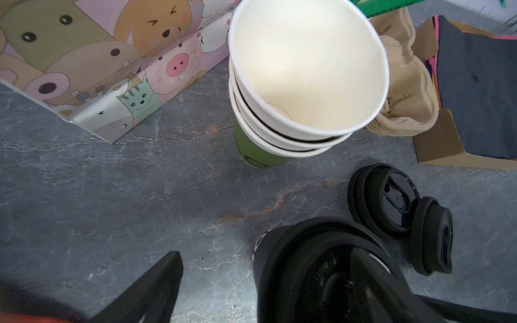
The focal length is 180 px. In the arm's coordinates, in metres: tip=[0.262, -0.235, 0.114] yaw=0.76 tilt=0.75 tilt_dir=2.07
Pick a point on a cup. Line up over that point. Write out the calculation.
Cup: pixel (321, 268)
Where the gripper would land: (237, 233)
Gap right in the picture ≈ 0.026 m
Gap up in the picture ≈ -0.001 m
Picture right, in the arm's axes = (cos(yaw), sin(yaw)) = (cos(0.76), sin(0.76)) = (0.725, 0.689)
Picture up, in the arm's axes = (-sin(yaw), cos(yaw)) = (-0.689, 0.725)
Move = gap right · picture right + gap up · picture up = 0.026 · (0.725, 0.689) + (-0.001) · (-0.689, 0.725) = (0.020, 0.017) m
Goal = tip + move = (0.262, -0.235) + (0.020, 0.017) = (0.282, -0.218) m
Length of the move = √(0.020² + 0.017²) = 0.026 m
Lined up before moving (within 0.02 m)? 0.026 ≥ 0.02, so no
